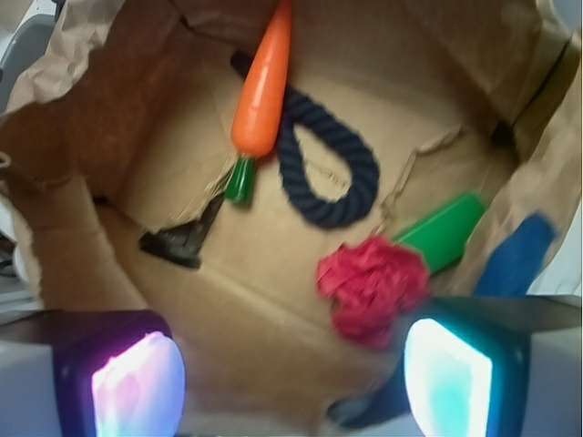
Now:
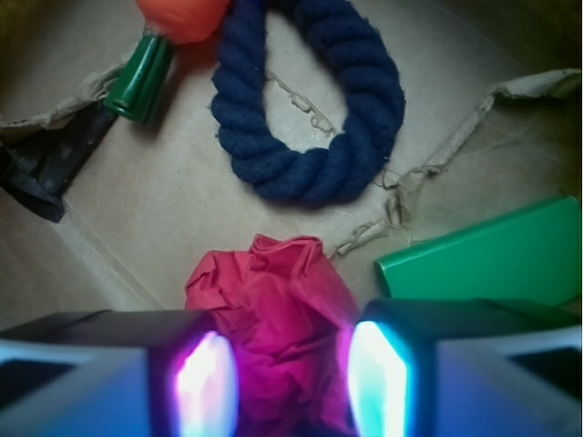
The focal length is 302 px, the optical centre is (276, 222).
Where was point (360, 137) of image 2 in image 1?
[362, 187]
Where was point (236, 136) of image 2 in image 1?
[302, 200]
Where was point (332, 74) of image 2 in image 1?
[337, 153]
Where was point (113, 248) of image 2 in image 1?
[240, 274]
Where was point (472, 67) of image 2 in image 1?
[408, 133]
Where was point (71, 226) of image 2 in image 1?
[209, 268]
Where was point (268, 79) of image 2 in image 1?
[305, 163]
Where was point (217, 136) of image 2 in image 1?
[288, 201]
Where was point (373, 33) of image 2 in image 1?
[356, 134]
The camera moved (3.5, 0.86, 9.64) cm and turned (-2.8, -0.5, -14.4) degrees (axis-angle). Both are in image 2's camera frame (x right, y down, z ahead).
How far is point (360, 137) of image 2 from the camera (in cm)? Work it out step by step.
Same point in image 1: (362, 187)
Lens distortion: small
With the camera's turn undone = (362, 187) rotated by (2.8, 0.5, 14.4) degrees = (373, 195)
Shift in y = 195 - 137 = 58 px
Pixels from centre = 195 - 222 = -27 px
Depth = (focal length × move down - pixels from centre × move ahead) / shift = (302 × 0.86 - (-27) × 9.64) / 58 = (259.72 - (-260.28)) / 58 = 520 / 58 = 9.0 cm
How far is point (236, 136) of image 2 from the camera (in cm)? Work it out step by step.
Same point in image 1: (302, 200)
Lens distortion: small
With the camera's turn undone = (302, 200) rotated by (2.8, 0.5, 14.4) degrees = (311, 193)
Shift in x = 311 - 236 = 75 px
Pixels from centre = 311 - 276 = 35 px
Depth = (focal length × move right - pixels from centre × move ahead) / shift = (302 × 3.5 - 35 × 9.64) / 75 = (1057 - 337.4) / 75 = 719.6 / 75 = 9.6 cm
